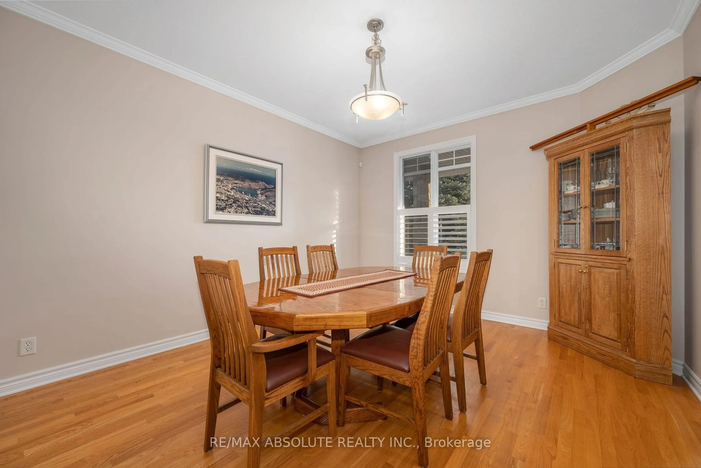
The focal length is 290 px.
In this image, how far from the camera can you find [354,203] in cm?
487

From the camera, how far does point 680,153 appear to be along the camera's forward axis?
89.9 inches

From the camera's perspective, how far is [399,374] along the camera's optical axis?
1.44m

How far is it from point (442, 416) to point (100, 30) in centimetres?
372

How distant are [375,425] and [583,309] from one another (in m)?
2.19

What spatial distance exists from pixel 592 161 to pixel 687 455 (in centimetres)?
213

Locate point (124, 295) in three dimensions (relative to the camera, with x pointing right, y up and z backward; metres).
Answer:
(-1.93, -0.52, -2.50)

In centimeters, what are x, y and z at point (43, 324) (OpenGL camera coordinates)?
(-224, -66, -214)

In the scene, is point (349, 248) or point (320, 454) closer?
point (320, 454)

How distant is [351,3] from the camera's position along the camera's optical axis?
2.01m

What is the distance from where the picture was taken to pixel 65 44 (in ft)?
7.32

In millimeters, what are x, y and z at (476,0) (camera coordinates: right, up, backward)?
(850, 1586, -1985)

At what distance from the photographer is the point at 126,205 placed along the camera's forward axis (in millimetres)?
2500

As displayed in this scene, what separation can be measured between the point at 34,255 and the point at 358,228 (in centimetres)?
374

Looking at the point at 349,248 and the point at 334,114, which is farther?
the point at 349,248

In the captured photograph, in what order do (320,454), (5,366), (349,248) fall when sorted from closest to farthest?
1. (320,454)
2. (5,366)
3. (349,248)

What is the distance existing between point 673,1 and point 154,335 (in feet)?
15.7

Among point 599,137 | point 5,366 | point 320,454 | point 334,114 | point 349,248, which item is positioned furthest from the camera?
point 349,248

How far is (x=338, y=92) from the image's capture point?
10.7ft

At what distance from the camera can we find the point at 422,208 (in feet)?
14.2

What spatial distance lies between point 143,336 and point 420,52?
3.49 m

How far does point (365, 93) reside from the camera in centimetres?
210
